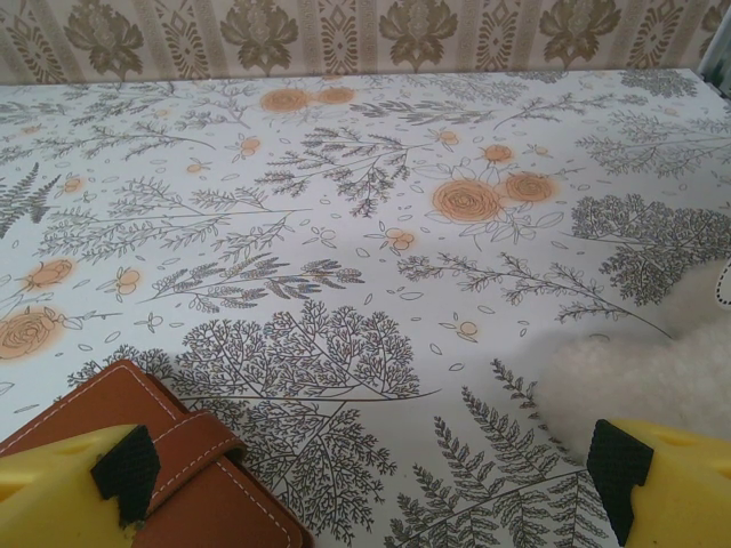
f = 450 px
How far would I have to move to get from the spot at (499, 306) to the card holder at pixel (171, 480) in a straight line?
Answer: Roughly 0.154 meters
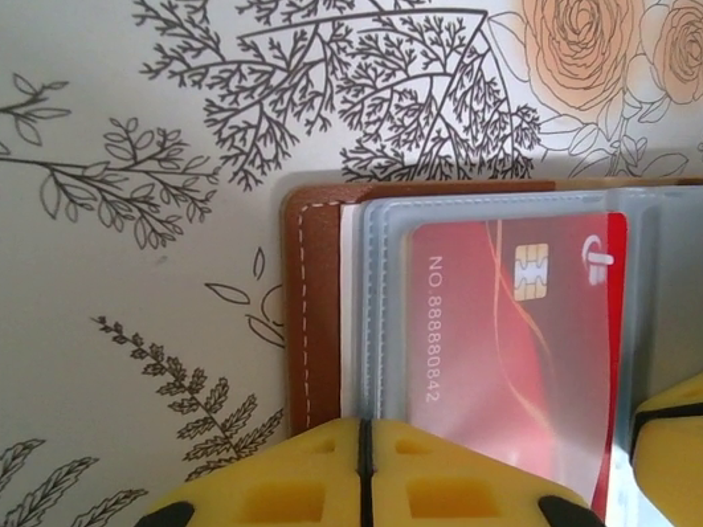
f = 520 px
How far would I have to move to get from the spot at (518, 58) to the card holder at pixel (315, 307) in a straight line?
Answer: Roughly 0.066 meters
